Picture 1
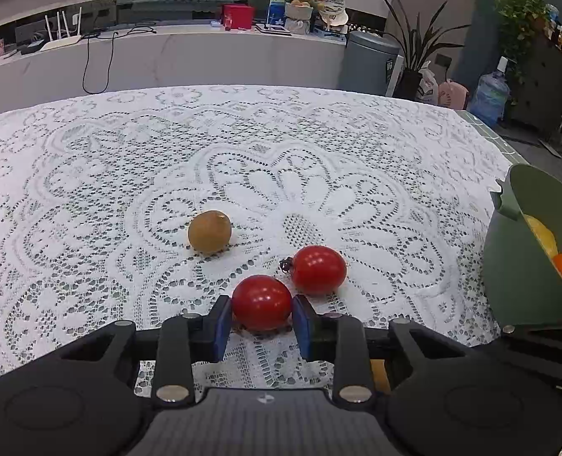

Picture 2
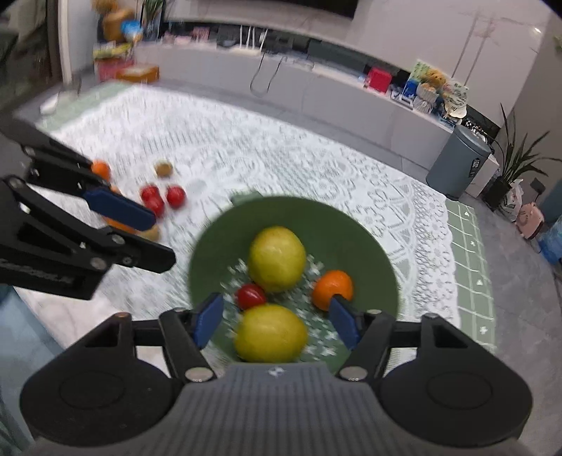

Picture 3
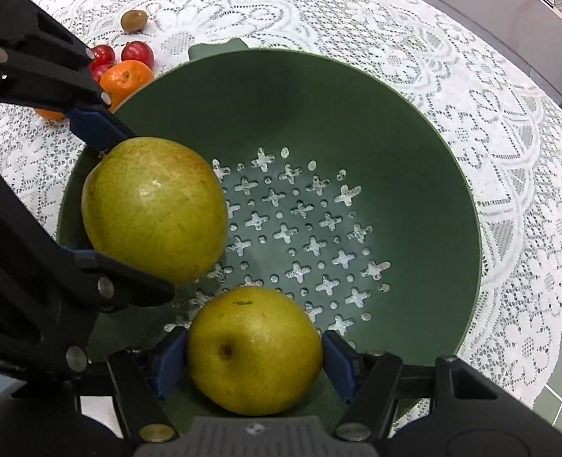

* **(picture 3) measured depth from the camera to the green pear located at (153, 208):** 120 mm.
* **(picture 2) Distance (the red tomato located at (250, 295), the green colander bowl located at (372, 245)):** 139 mm.
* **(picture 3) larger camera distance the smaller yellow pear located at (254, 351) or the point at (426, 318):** The point at (426, 318).
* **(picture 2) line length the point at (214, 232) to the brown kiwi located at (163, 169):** 198 mm.
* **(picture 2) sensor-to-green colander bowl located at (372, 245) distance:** 270 mm.
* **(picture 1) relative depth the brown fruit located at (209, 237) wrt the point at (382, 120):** -222 mm.
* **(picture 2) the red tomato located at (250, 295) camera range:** 263 mm.
